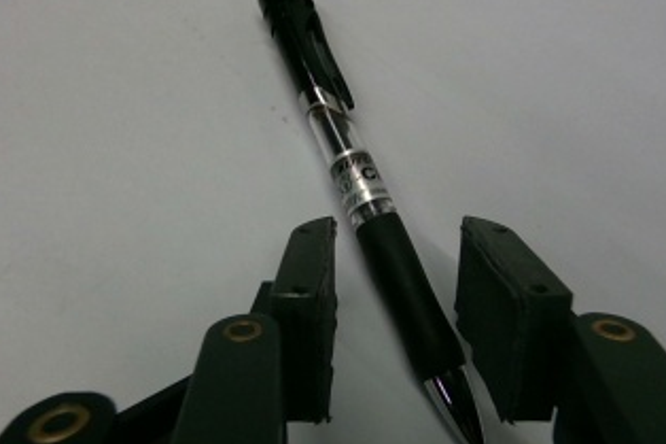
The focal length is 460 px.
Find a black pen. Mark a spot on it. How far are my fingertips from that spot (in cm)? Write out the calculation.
Where the fingertips would meet: at (394, 251), depth ≈ 11.2 cm
Black pen: at (376, 215), depth ≈ 11.5 cm
Ahead = object depth - fingertip depth = 11.5 - 11.2 = 0.3 cm
Right of the fingertips ≈ -0.4 cm
Down from the fingertips ≈ -0.9 cm
Straight-line distance = √(ahead² + right² + down²) = √(0.3² + (-0.4)² + (-0.9)²) = 1.0 cm
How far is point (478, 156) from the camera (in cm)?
13.2
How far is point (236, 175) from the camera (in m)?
0.127
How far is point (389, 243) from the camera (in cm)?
11.2
